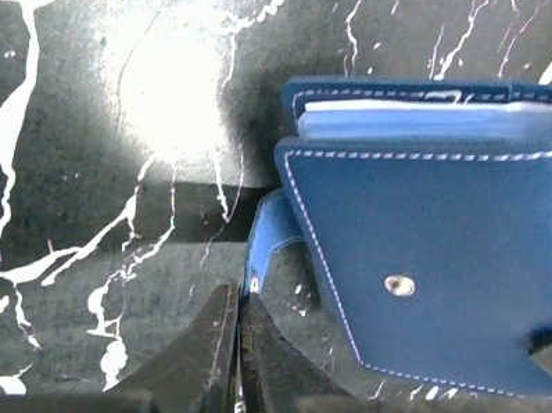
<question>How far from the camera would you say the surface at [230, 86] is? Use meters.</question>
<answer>about 0.152 m</answer>
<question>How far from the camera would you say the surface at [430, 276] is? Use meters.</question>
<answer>about 0.152 m</answer>
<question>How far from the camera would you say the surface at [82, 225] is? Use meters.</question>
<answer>about 0.150 m</answer>
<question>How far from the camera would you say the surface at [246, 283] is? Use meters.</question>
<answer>about 0.147 m</answer>
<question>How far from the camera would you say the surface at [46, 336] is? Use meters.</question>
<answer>about 0.161 m</answer>
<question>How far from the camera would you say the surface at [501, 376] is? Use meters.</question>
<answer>about 0.174 m</answer>
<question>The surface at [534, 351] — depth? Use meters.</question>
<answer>about 0.155 m</answer>
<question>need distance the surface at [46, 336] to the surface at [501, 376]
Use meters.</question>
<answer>about 0.143 m</answer>
